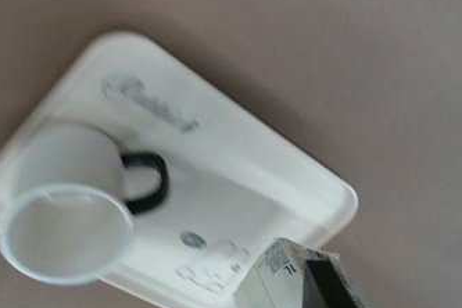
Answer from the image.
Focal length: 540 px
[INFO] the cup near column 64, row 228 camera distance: 43.8 cm
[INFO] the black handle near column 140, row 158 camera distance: 45.8 cm
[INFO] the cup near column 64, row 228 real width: 9.2 cm
